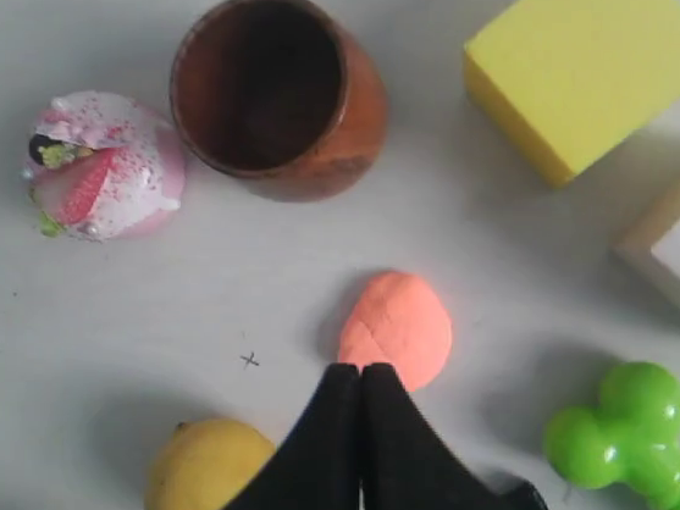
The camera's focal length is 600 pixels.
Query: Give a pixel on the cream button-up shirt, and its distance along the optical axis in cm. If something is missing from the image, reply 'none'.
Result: none
Query: In three-dimensional space, how far apart are the point at (x=304, y=160) and the clay at (x=396, y=328)? A rough figure will do. Use a full sentence. If something is missing from the image, reply 'none'.
Result: The clay at (x=396, y=328) lies at a distance from the point at (x=304, y=160) of about 9 centimetres.
